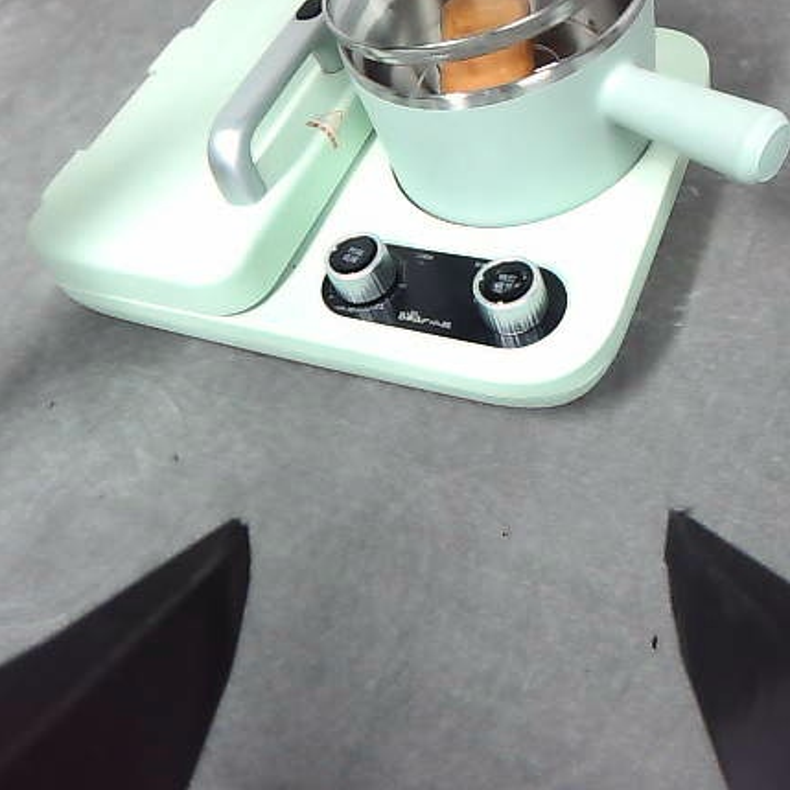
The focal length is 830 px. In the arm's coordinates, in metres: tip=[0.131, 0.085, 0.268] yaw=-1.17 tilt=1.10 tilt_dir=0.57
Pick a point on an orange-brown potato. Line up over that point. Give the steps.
Orange-brown potato: pixel (487, 72)
Going straight down, the gripper lands: below the image
Offset right in the image ≈ -0.015 m
Offset up in the image ≈ 0.275 m
Image right, in the arm's axes = (cos(yaw), sin(yaw)) = (cos(-1.17), sin(-1.17)) = (0.390, -0.921)
Image up, in the arm's axes = (-sin(yaw), cos(yaw)) = (0.921, 0.390)
Move = offset right * image right + offset up * image up = -0.015 * (0.390, -0.921) + 0.275 * (0.921, 0.390) = (0.247, 0.121) m
New position = tip + move = (0.131, 0.085) + (0.247, 0.121) = (0.378, 0.206) m
Length of the move = sqrt(0.247^2 + 0.121^2) = 0.275 m
Lined up already (within 0.02 m)? 0.275 >= 0.02, so no
